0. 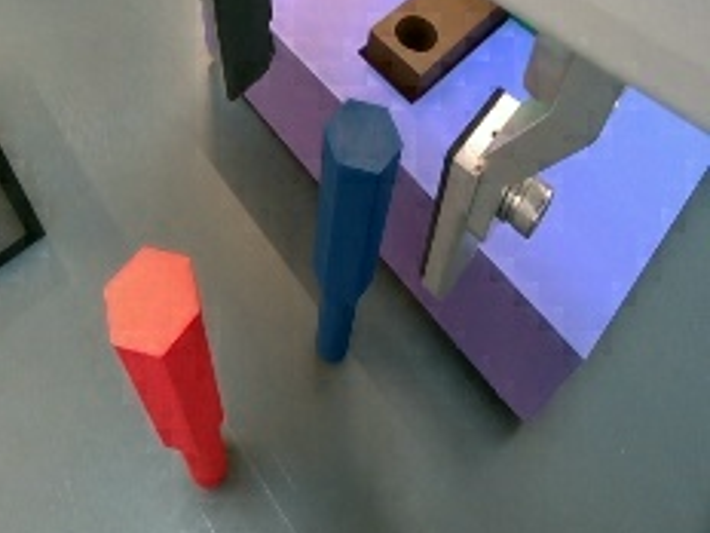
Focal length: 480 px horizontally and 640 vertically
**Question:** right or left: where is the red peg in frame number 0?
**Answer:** Left.

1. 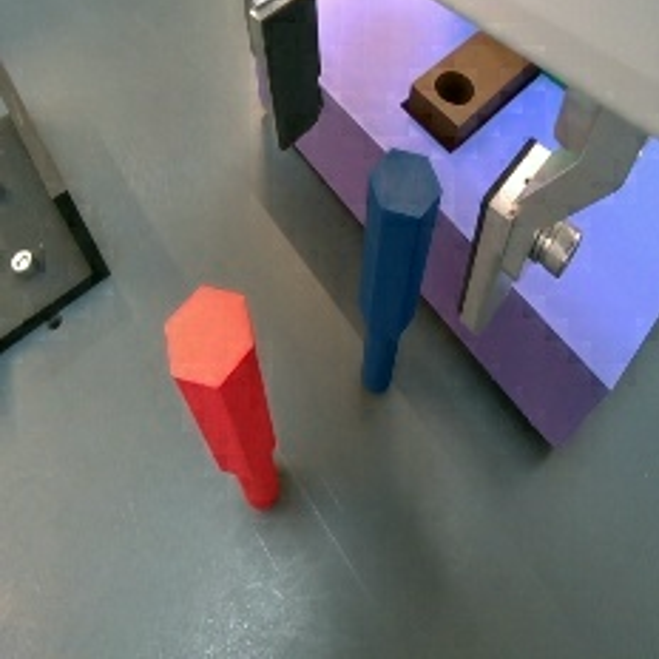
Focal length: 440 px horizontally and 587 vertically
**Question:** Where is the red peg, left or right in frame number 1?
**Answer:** Left.

